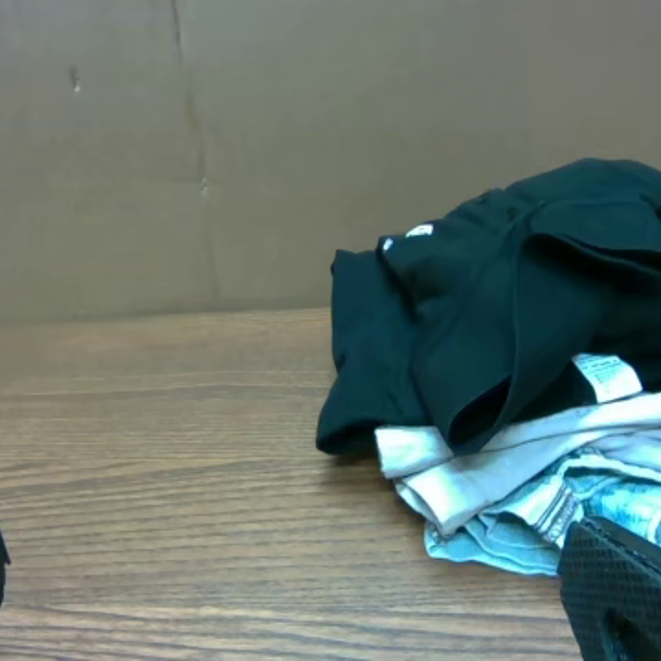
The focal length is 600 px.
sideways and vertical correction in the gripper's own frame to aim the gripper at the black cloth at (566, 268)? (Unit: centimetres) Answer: 14.1 to the right; 2.5 down
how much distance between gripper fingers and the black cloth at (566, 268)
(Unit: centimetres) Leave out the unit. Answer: 25.6
